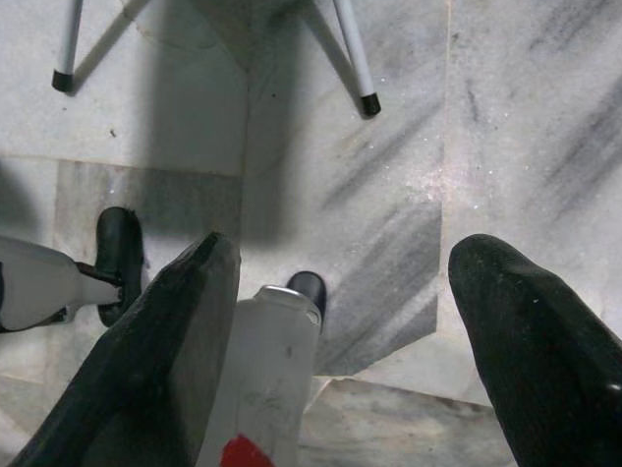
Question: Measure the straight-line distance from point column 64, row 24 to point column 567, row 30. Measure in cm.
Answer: roughly 76.7 centimeters

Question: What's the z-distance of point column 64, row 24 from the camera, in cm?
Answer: That's 57.5 centimeters.

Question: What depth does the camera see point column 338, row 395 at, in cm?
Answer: 64.1 centimeters from the camera.

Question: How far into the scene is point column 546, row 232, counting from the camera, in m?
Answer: It's roughly 0.623 meters from the lens.

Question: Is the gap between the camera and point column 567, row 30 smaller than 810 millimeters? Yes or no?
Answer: Yes.

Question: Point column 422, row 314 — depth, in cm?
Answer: That's 63.2 centimeters.

